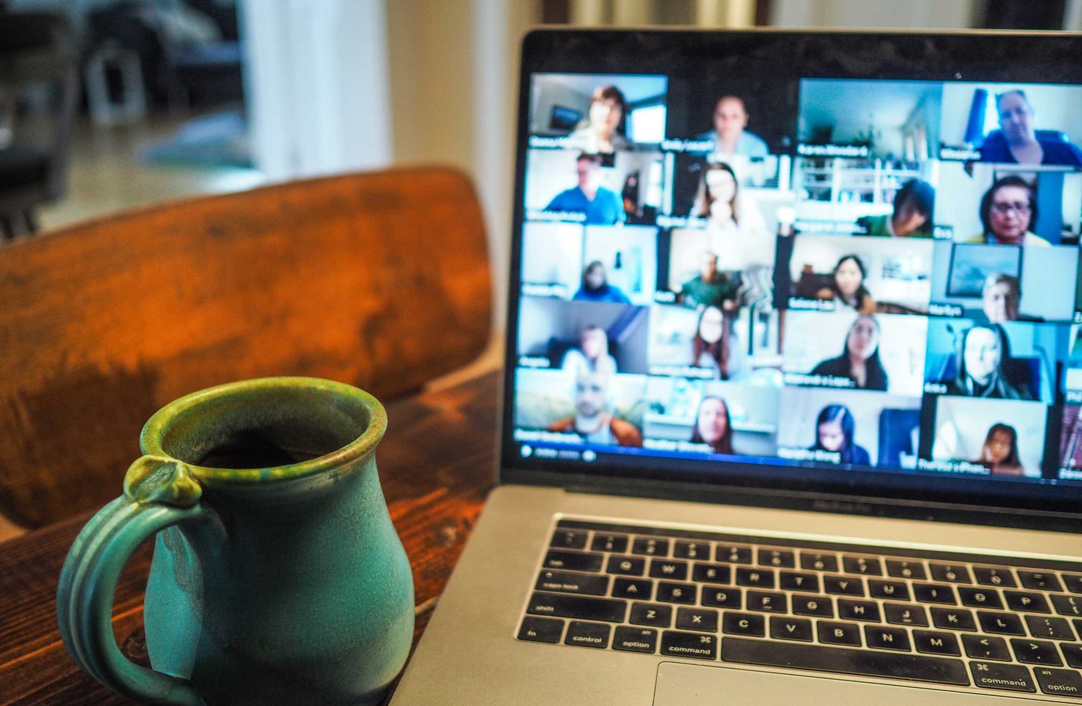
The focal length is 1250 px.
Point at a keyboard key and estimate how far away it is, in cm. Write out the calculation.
Pixel: (845, 660)
Endpoints: (721, 647), (966, 675)
Apparent size = √((966 - 721)² + (675 - 647)²) = 247 px
Physical size ≈ 9.2 cm
Distance = focal length · physical size / apparent size = 1250 · 9.2 / 247 = 46.6 cm
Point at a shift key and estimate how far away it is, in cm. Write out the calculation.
Pixel: (576, 606)
Endpoints: (529, 603), (626, 611)
Apparent size = √((626 - 529)² + (611 - 603)²) = 97 px
Physical size ≈ 3.9 cm
Distance = focal length · physical size / apparent size = 1250 · 3.9 / 97 = 50.3 cm
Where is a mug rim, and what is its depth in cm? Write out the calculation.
Pixel: (269, 471)
Endpoints: (139, 434), (386, 426)
Apparent size = √((386 - 139)² + (434 - 426)²) = 247 px
Physical size ≈ 8.3 cm
Distance = focal length · physical size / apparent size = 1250 · 8.3 / 247 = 42.0 cm
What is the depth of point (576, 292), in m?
0.577
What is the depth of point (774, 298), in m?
0.561
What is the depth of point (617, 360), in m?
0.577
